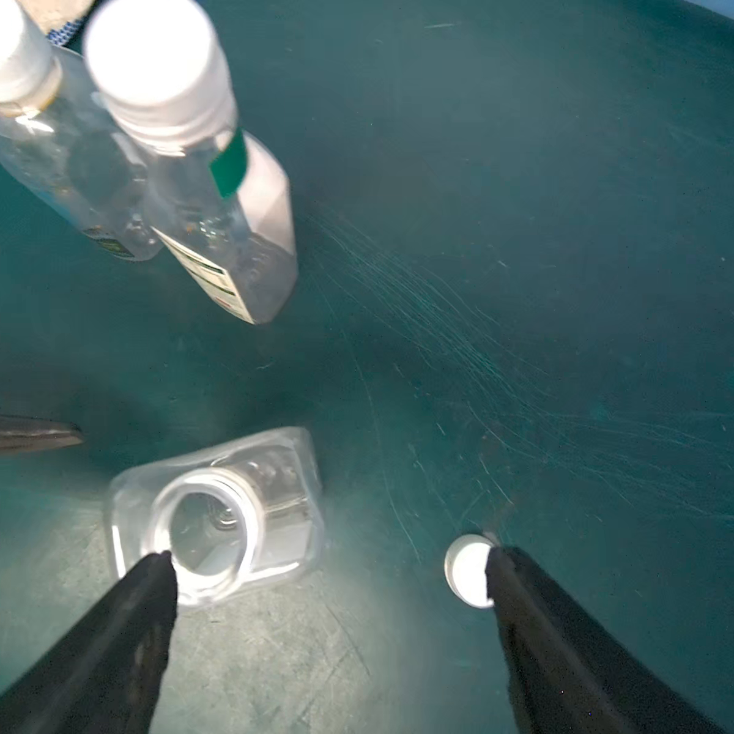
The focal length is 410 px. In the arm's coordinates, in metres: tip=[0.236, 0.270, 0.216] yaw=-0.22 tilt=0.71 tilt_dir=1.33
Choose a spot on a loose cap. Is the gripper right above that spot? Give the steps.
Loose cap: at (467, 570)
Going straight down, the gripper lands at: (321, 494)
Gap right in the image: about 0.099 m
Gap up in the image: about -0.045 m
Image right, in the arm's axes = (cos(yaw), sin(yaw)) = (cos(-0.22), sin(-0.22)) = (0.976, -0.218)
Image up, in the arm's axes = (-sin(yaw), cos(yaw)) = (0.218, 0.976)
Move = gap right * image right + gap up * image up = 0.099 * (0.976, -0.218) + (-0.045) * (0.218, 0.976) = (0.087, -0.066) m
Goal = tip + move = (0.236, 0.270) + (0.087, -0.066) = (0.323, 0.204) m
Length of the move = sqrt(0.087^2 + (-0.066)^2) = 0.109 m
Lined up (within 0.02 m)? 0.109 >= 0.02, so no
